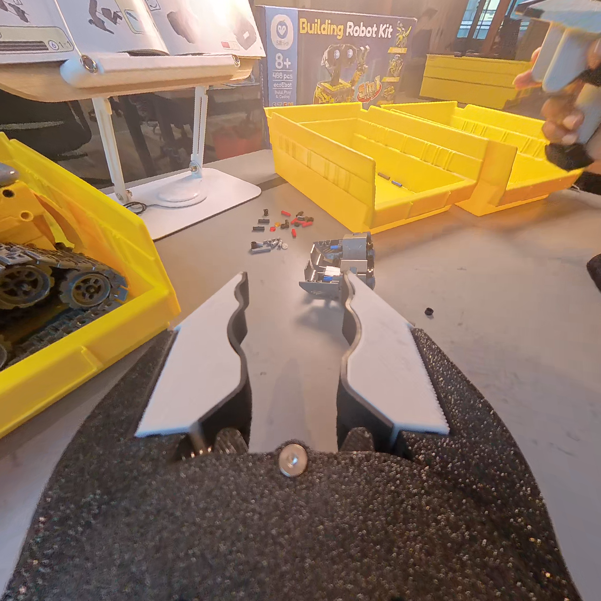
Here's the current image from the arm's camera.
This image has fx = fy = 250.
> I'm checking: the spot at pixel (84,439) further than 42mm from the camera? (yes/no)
Yes.
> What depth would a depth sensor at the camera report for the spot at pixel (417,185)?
444mm or so.
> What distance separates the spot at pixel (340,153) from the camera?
That's 308mm.
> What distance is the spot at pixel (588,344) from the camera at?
Estimated at 237mm.
